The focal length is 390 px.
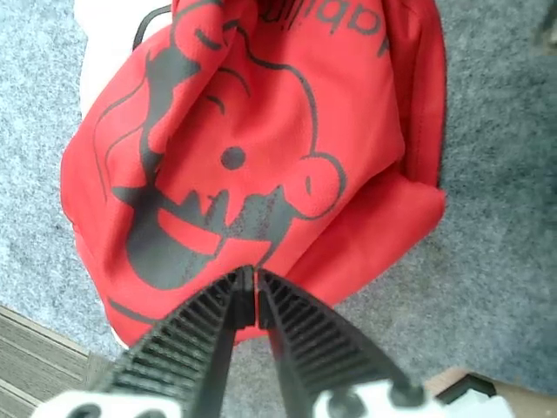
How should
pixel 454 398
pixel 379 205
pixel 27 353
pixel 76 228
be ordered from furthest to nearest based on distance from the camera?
pixel 27 353 → pixel 76 228 → pixel 454 398 → pixel 379 205

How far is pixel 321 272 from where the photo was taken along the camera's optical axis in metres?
0.171

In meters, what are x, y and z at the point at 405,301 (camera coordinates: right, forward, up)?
(0.071, 0.219, -0.051)

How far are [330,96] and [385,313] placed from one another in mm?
129

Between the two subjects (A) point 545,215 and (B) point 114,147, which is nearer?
(B) point 114,147

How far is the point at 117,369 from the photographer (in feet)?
0.273

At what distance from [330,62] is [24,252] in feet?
0.855

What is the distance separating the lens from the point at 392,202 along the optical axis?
0.561 feet

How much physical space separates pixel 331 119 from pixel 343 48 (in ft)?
0.102

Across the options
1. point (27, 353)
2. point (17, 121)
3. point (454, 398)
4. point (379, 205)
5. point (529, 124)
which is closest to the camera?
point (379, 205)

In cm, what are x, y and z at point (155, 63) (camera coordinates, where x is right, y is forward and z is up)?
(-4.5, 14.6, 5.4)

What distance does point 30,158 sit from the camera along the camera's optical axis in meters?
0.281

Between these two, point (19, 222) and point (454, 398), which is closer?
point (454, 398)

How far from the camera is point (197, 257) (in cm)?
16.0

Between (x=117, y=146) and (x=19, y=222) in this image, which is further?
(x=19, y=222)

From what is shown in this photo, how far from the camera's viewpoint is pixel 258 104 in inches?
6.31

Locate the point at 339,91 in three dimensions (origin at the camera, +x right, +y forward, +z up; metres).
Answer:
(0.025, 0.159, 0.048)

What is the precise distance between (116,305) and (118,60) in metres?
0.116

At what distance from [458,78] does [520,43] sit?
1.25 inches

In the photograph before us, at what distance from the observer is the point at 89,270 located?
217mm

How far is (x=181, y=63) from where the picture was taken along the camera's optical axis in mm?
137

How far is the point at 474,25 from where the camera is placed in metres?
0.198

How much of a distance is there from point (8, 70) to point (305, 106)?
0.242 meters
